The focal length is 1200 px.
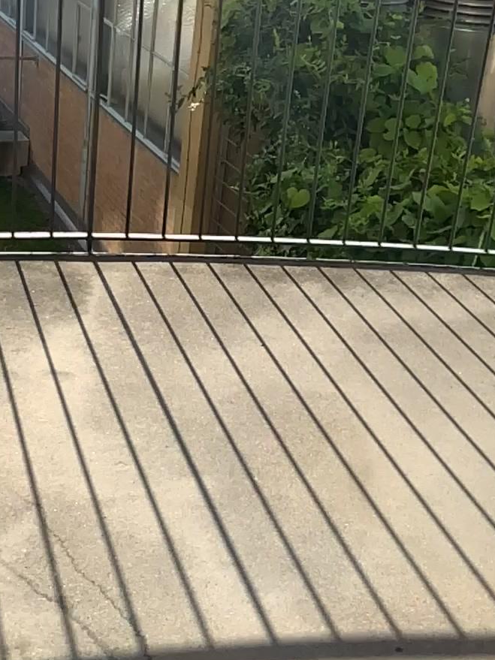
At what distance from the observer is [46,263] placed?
12.7 ft

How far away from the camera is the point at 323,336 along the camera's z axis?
3571 millimetres

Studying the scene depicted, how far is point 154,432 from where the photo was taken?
9.63 ft

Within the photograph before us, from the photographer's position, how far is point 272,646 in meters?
2.28

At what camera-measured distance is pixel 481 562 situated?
2.62 metres

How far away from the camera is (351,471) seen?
9.49 feet

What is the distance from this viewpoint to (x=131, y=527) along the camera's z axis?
8.41 feet
